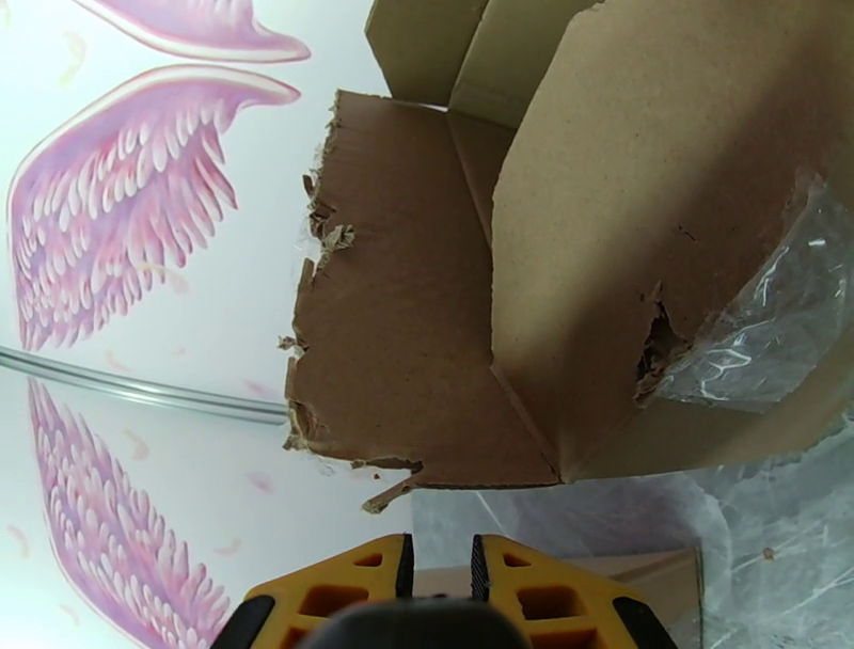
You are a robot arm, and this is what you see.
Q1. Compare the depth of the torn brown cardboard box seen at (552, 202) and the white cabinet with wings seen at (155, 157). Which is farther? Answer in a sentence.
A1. Of the pair the torn brown cardboard box seen at (552, 202) and the white cabinet with wings seen at (155, 157), the one farther out is the white cabinet with wings.

